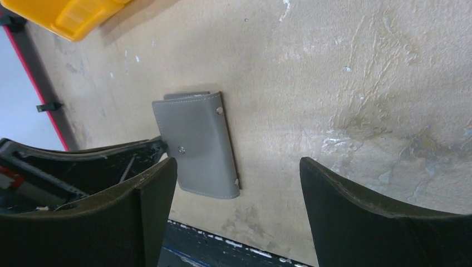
1. Which vertical rule-of-thirds line is the yellow three-part tray at (72, 16) farther from: left or right?
Right.
2. Sliding the camera sideways to centre the yellow three-part tray at (72, 16), which way should it move, right or left?
Left.
